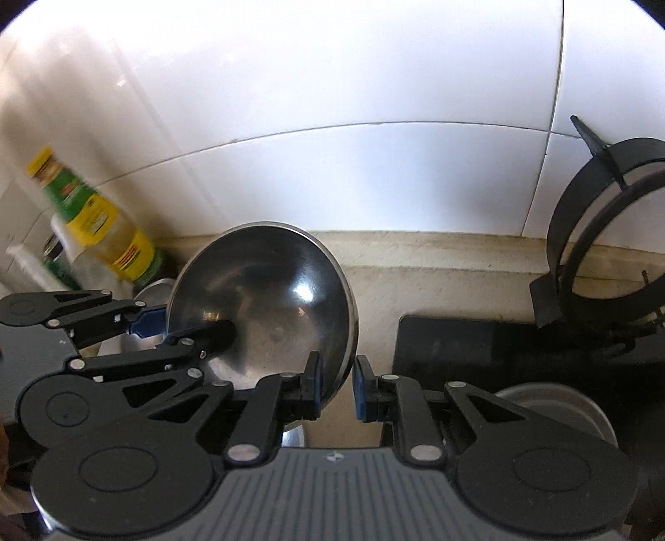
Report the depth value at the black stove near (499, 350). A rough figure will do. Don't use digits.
two hundred fifty-seven millimetres
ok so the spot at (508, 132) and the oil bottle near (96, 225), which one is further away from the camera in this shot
the oil bottle near (96, 225)
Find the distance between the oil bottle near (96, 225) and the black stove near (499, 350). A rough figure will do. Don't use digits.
four hundred forty-three millimetres
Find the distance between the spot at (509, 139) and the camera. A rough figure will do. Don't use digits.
one hundred eighty-six millimetres
